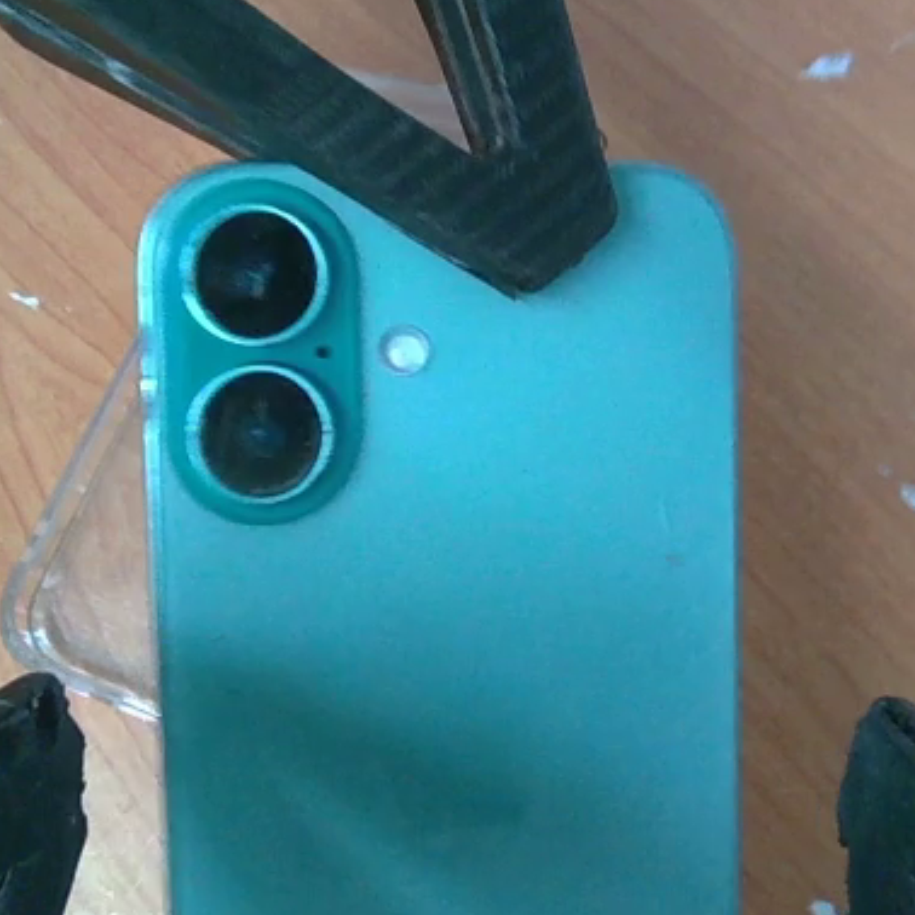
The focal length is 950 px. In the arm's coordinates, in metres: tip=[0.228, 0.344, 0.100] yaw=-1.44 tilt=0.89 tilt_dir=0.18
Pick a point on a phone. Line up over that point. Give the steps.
Phone: at (444, 502)
Going straight down, the gripper lands at: (473, 733)
Gap right in the picture ≈ -0.003 m
Gap up in the picture ≈ 0.024 m
Picture right, in the arm's axes = (cos(yaw), sin(yaw)) = (cos(-1.44), sin(-1.44)) = (0.130, -0.991)
Picture up, in the arm's axes = (-sin(yaw), cos(yaw)) = (0.991, 0.130)
Move = gap right × picture right + gap up × picture up = -0.003 × (0.130, -0.991) + 0.024 × (0.991, 0.130) = (0.023, 0.006) m
Goal = tip + move = (0.228, 0.344) + (0.023, 0.006) = (0.251, 0.350) m
Length of the move = √(0.023² + 0.006²) = 0.024 m
Already lined up (within 0.02 m)? 0.024 ≥ 0.02, so no
